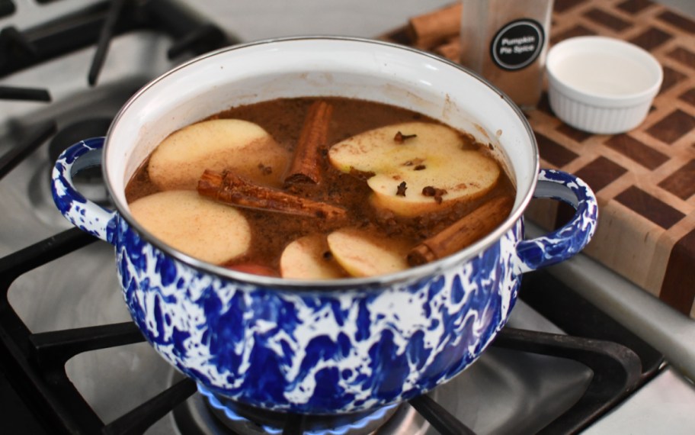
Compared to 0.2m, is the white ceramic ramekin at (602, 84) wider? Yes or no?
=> No.
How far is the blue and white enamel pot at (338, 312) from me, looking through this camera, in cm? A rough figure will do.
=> About 48cm.
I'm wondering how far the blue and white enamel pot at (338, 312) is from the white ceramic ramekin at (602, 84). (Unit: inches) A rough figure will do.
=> About 13in.
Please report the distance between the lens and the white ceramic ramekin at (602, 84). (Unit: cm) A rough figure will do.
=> About 73cm.
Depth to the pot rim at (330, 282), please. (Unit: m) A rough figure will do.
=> About 0.47m.
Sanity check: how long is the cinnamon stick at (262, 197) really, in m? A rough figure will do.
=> About 0.07m.
